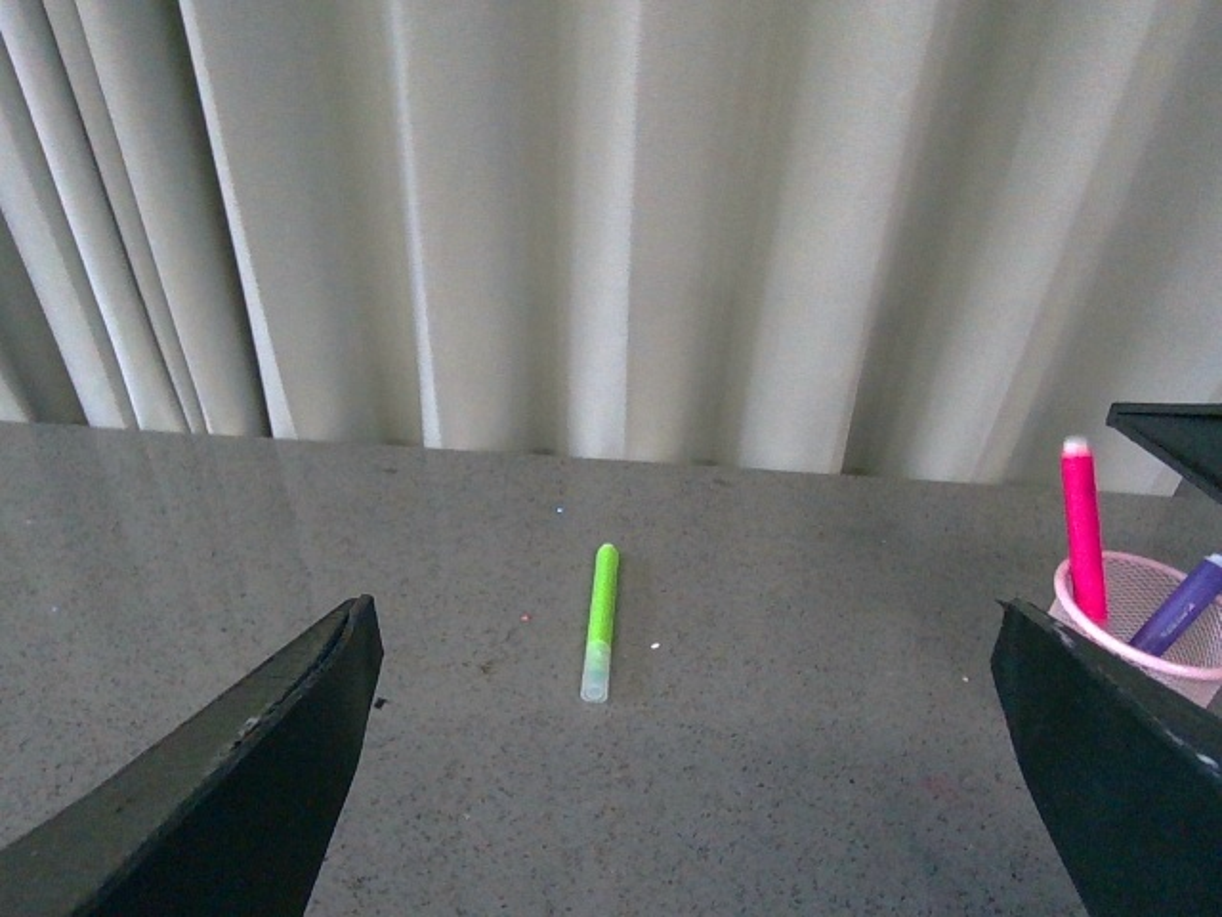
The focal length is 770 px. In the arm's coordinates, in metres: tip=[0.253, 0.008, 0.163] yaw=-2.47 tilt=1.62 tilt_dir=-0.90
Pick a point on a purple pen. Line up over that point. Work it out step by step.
Purple pen: pixel (1198, 591)
Where the gripper would land: below the image
Offset right in the image ≈ 0.306 m
Offset up in the image ≈ 0.244 m
Image right, in the arm's axes = (cos(yaw), sin(yaw)) = (cos(-2.47), sin(-2.47)) = (-0.783, -0.622)
Image up, in the arm's axes = (-sin(yaw), cos(yaw)) = (0.622, -0.783)
Move = offset right × image right + offset up × image up = 0.306 × (-0.783, -0.622) + 0.244 × (0.622, -0.783) = (-0.088, -0.381) m
New position = tip + move = (0.253, 0.008) + (-0.088, -0.381) = (0.165, -0.373) m
Distance to move = √((-0.088)² + (-0.381)²) = 0.391 m
Already lined up (within 0.02 m)? 0.391 ≥ 0.02, so no
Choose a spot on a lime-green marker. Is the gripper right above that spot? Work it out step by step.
Lime-green marker: pixel (596, 677)
Where the gripper would land: below the image
Offset right in the image ≈ -0.010 m
Offset up in the image ≈ 0.261 m
Image right, in the arm's axes = (cos(yaw), sin(yaw)) = (cos(-2.47), sin(-2.47)) = (-0.783, -0.622)
Image up, in the arm's axes = (-sin(yaw), cos(yaw)) = (0.622, -0.783)
Move = offset right × image right + offset up × image up = -0.010 × (-0.783, -0.622) + 0.261 × (0.622, -0.783) = (0.170, -0.198) m
New position = tip + move = (0.253, 0.008) + (0.170, -0.198) = (0.423, -0.190) m
Distance to move = √(0.170² + (-0.198)²) = 0.261 m
Lined up (within 0.02 m)? 0.261 ≥ 0.02, so no
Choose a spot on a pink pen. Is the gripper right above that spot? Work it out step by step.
Pink pen: pixel (1075, 453)
Where the gripper would land: below the image
Offset right in the image ≈ 0.215 m
Offset up in the image ≈ 0.243 m
Image right, in the arm's axes = (cos(yaw), sin(yaw)) = (cos(-2.47), sin(-2.47)) = (-0.783, -0.622)
Image up, in the arm's axes = (-sin(yaw), cos(yaw)) = (0.622, -0.783)
Move = offset right × image right + offset up × image up = 0.215 × (-0.783, -0.622) + 0.243 × (0.622, -0.783) = (-0.017, -0.324) m
New position = tip + move = (0.253, 0.008) + (-0.017, -0.324) = (0.236, -0.316) m
Distance to move = √((-0.017)² + (-0.324)²) = 0.324 m
Lined up (within 0.02 m)? 0.324 ≥ 0.02, so no
